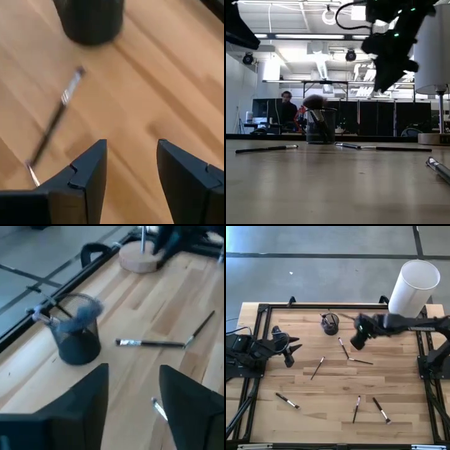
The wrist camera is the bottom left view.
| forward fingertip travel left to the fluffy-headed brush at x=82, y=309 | 19.2 centimetres |
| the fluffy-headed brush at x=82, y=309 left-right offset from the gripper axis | Left 6.5 centimetres |
